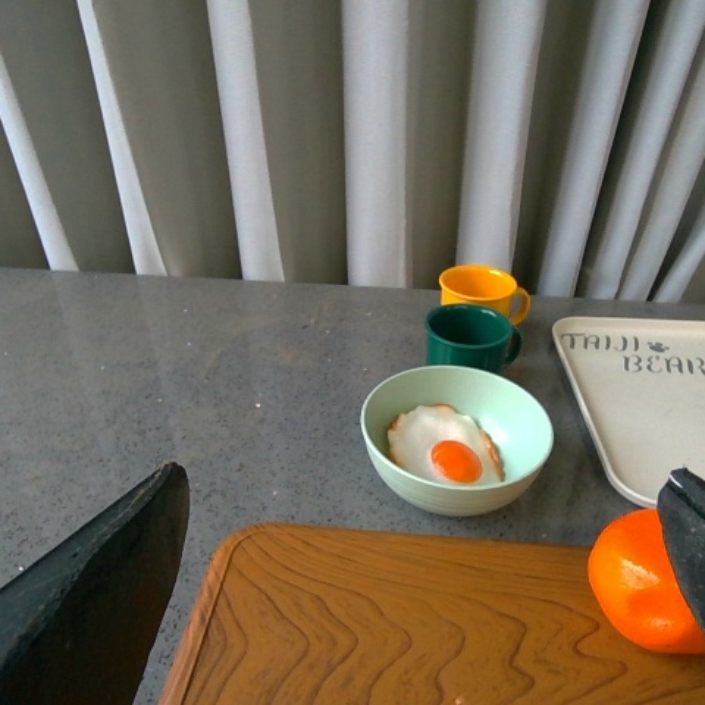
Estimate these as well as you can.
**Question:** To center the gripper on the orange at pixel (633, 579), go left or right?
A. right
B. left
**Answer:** A

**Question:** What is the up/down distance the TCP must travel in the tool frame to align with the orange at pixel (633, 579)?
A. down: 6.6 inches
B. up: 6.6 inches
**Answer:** A

